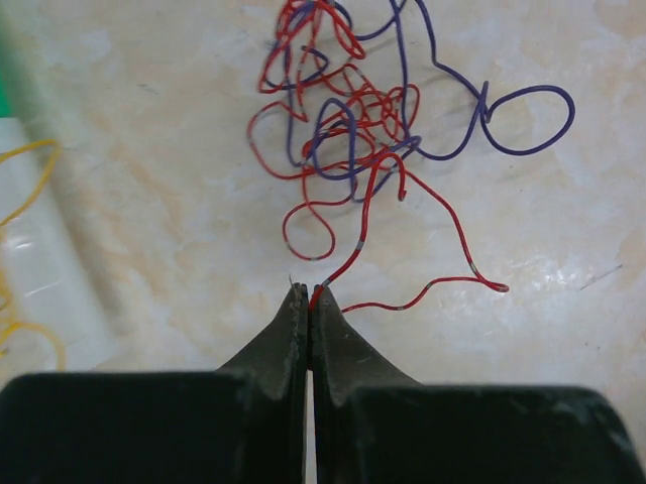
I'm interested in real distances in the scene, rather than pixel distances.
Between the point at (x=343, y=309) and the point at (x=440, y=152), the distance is 9 cm.
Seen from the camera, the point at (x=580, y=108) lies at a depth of 18 cm.
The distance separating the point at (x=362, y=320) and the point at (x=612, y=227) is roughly 12 cm.
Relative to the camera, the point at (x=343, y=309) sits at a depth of 22 cm.
